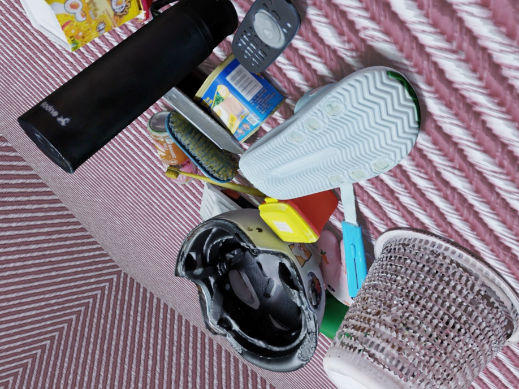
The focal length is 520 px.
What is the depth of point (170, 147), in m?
0.892
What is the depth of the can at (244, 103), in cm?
64.0
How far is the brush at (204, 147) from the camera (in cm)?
83.8
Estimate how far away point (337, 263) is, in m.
0.810
